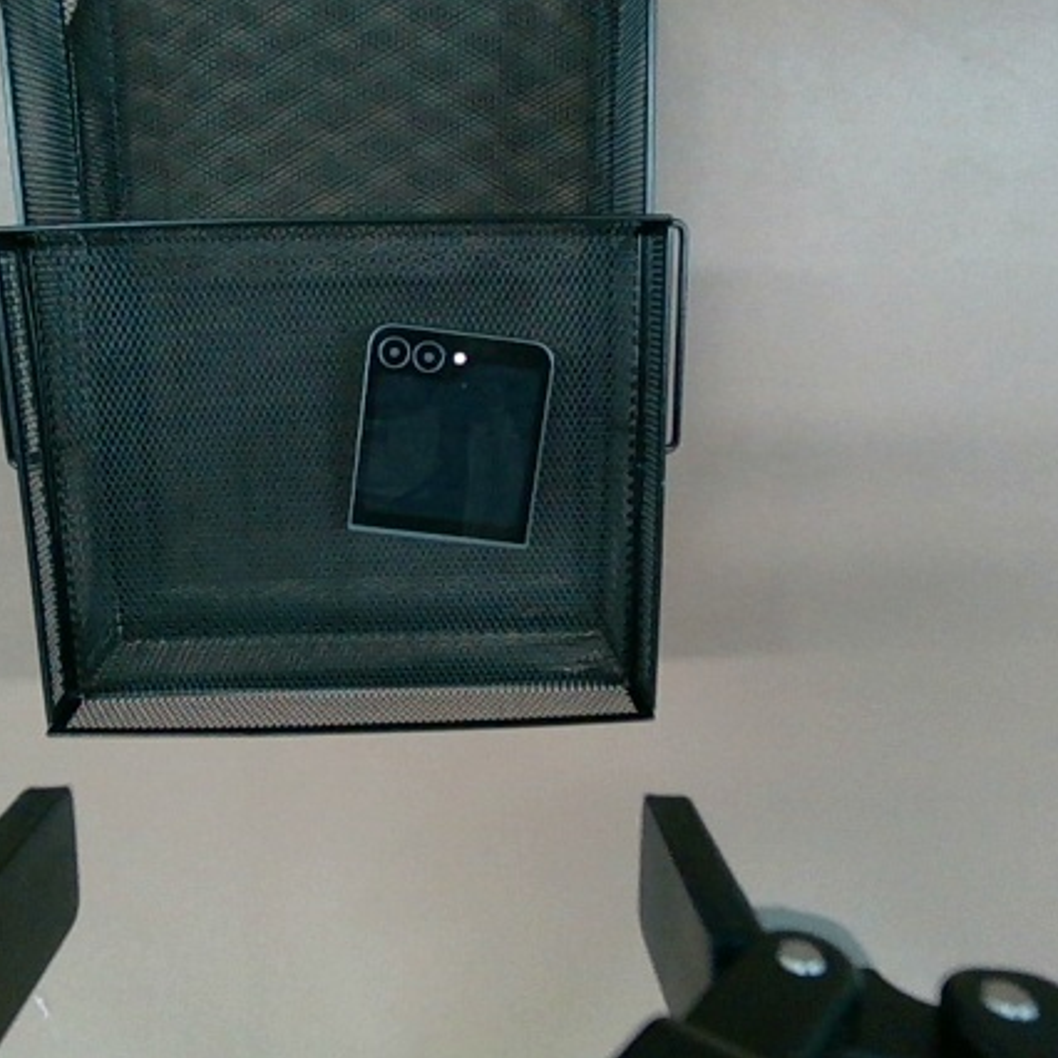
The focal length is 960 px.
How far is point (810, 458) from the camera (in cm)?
52.6
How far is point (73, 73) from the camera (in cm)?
42.0
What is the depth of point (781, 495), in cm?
53.0
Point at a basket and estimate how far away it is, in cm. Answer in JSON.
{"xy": [189, 366], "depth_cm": 47.8}
